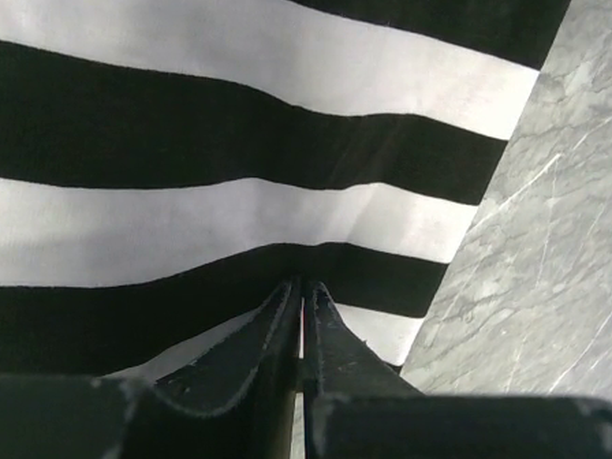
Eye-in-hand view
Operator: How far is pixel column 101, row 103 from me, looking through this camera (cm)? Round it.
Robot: roughly 9 centimeters
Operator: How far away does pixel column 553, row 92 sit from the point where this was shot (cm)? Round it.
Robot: roughly 18 centimeters
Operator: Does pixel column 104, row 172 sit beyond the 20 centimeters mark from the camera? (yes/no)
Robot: no
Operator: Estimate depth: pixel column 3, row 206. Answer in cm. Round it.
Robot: roughly 9 centimeters
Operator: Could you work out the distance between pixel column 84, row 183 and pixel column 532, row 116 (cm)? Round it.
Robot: roughly 14 centimeters
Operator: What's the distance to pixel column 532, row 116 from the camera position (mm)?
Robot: roughly 175 millimeters
